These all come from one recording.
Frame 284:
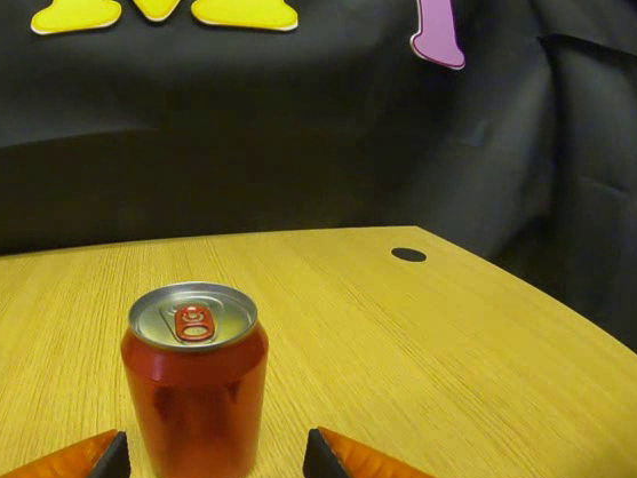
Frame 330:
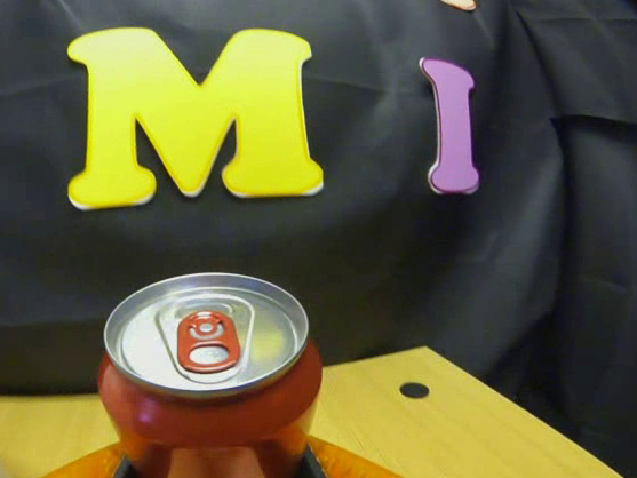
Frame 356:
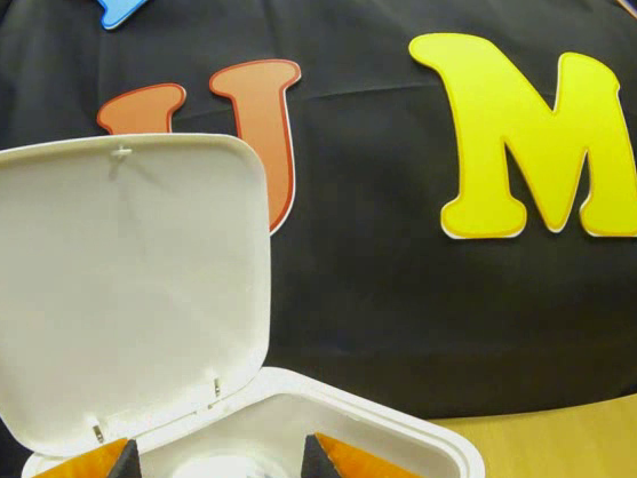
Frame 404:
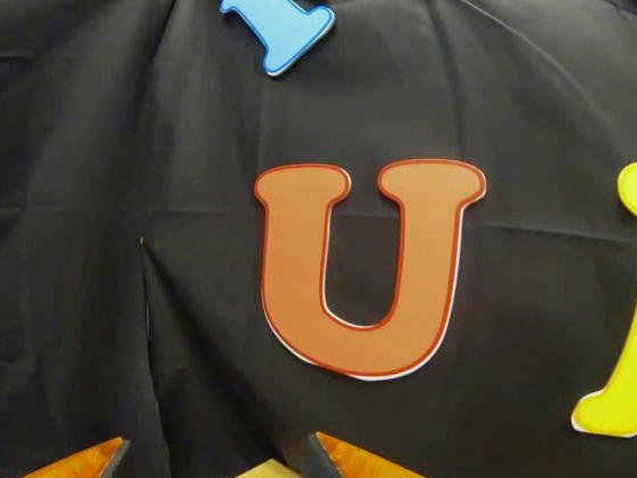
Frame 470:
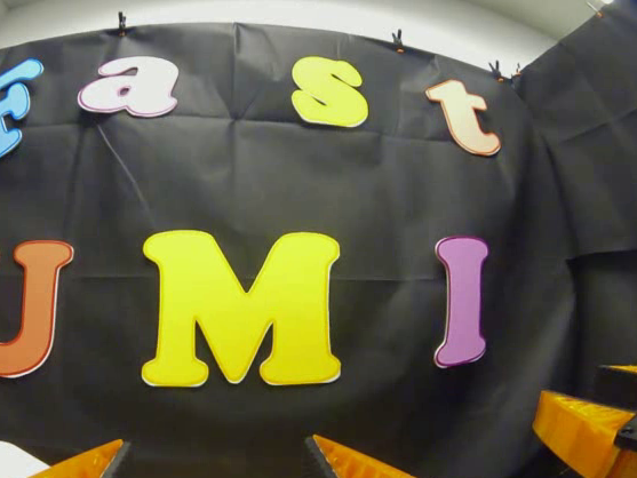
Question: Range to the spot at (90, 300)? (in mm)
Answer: 504mm

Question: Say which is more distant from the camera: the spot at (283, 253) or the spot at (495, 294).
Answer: the spot at (495, 294)

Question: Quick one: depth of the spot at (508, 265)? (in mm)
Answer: 758mm

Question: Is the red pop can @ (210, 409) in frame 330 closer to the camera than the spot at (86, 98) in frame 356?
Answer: yep

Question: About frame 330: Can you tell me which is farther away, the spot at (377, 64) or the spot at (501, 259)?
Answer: the spot at (501, 259)

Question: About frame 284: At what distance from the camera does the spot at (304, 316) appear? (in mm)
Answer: 319mm

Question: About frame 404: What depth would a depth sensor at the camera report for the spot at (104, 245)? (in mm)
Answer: 615mm

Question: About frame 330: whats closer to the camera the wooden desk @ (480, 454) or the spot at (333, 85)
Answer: the wooden desk @ (480, 454)

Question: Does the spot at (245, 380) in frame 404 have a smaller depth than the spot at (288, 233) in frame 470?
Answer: yep

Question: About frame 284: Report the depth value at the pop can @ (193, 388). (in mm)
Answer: 110mm

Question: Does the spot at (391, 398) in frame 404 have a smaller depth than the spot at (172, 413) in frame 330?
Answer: nope

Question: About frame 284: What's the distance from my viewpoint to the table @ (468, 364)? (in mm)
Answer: 273mm

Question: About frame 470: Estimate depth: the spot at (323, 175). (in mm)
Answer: 715mm

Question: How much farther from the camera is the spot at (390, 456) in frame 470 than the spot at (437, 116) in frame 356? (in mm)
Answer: 182mm

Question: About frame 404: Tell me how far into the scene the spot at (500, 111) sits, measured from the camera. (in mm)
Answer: 339mm

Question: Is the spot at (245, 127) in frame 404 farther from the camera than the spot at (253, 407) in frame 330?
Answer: yep

